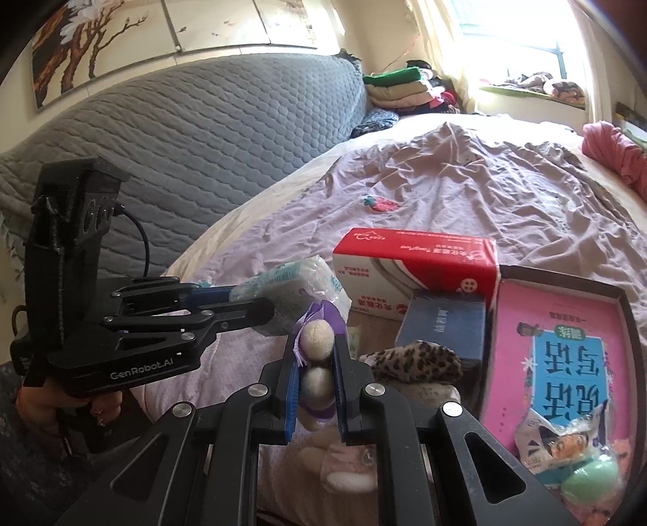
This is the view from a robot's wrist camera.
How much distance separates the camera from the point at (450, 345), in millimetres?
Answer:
171 mm
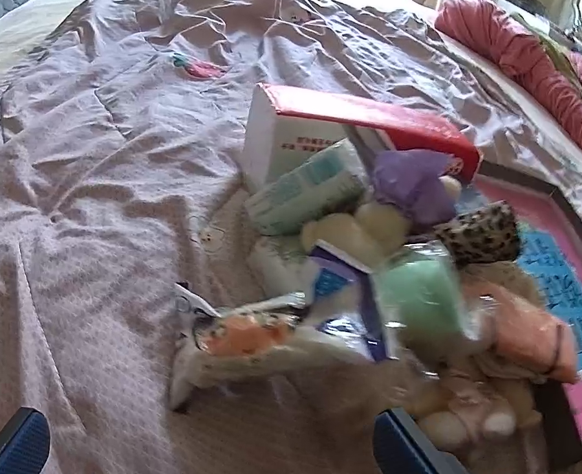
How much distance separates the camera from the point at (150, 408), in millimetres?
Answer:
167 mm
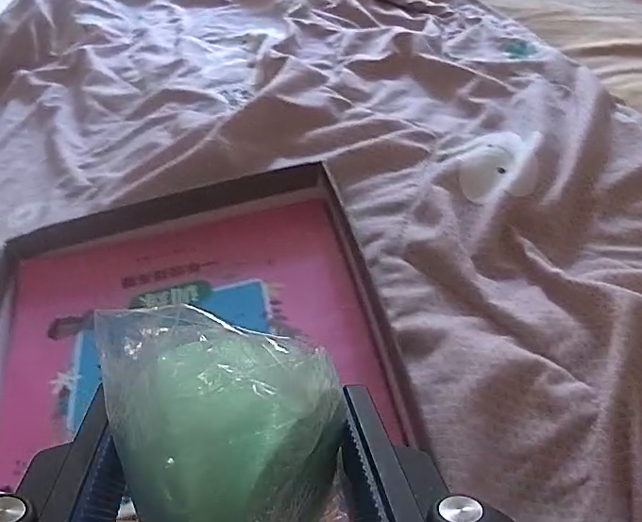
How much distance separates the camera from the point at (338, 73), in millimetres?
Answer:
522 mm
